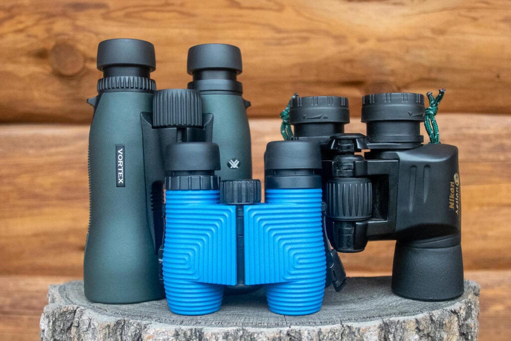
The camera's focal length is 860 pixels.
From this vantage point, how far off is the black binoculars at (x=388, y=188)? Answer: ~582 mm.
From this vantage point, how far off is the spot at (x=410, y=169)? Answer: ~578 mm.
From this vantage point, how far off is the blue binoculars at (x=243, y=229)? Answer: ~541 mm.
From this vantage point, how far off is the spot at (x=132, y=111)? Answer: ~578 mm.
